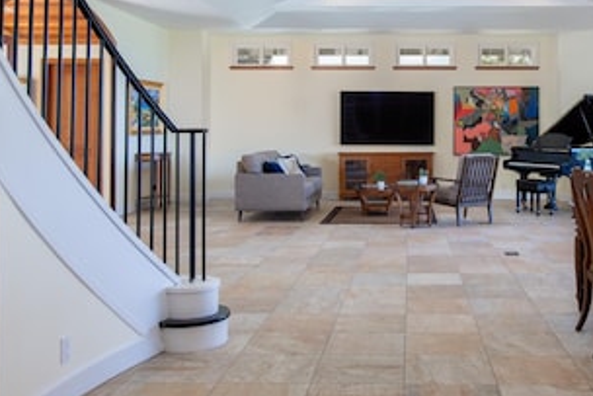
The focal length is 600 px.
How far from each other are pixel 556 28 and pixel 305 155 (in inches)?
192

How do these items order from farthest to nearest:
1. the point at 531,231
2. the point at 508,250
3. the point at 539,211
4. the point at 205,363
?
the point at 539,211 → the point at 531,231 → the point at 508,250 → the point at 205,363

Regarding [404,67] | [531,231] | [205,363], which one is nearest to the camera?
[205,363]

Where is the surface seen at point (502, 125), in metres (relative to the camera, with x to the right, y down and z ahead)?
(3.63, -1.26, 10.09)

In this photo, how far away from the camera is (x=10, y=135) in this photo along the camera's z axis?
8.31 ft

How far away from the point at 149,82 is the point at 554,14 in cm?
640

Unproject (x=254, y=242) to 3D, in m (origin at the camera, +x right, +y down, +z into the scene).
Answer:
(-0.42, 0.47, 6.97)

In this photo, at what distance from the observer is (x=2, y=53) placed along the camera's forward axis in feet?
8.09

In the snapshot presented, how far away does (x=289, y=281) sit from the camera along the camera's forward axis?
521 centimetres

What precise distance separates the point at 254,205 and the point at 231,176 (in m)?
2.63

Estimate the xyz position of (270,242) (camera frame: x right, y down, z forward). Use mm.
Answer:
(-246, 471, 6943)

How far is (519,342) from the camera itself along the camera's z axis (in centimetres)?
356

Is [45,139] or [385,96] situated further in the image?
[385,96]

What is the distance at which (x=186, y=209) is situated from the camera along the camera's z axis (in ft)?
31.9

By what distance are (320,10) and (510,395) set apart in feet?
23.6

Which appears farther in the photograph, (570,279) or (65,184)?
(570,279)

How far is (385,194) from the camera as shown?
8.33m

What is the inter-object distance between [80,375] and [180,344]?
25.0 inches

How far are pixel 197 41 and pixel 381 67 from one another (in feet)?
10.3

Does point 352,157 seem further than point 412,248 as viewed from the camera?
Yes

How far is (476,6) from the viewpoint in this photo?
8.59 m

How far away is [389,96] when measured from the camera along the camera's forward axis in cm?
1030

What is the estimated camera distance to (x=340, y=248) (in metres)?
6.51
